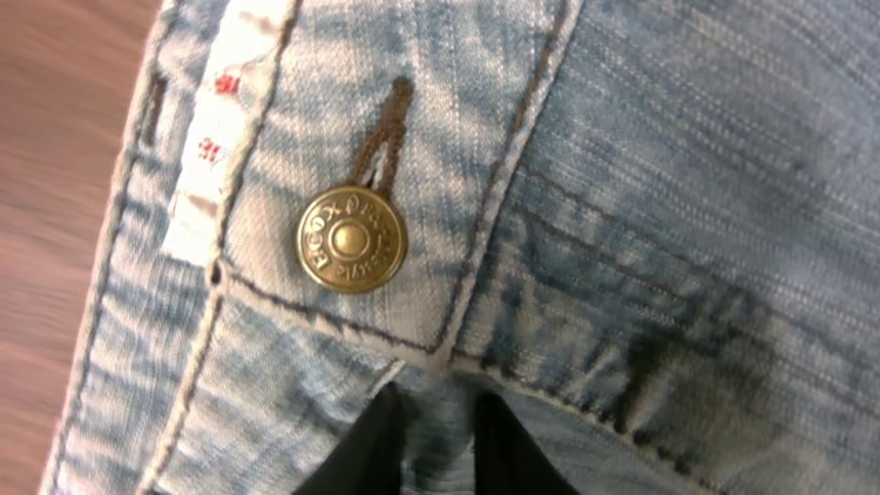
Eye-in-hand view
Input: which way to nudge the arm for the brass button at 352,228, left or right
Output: Left
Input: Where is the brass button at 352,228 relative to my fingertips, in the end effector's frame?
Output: Left 0.016 m / up 0.038 m / forward 0.009 m
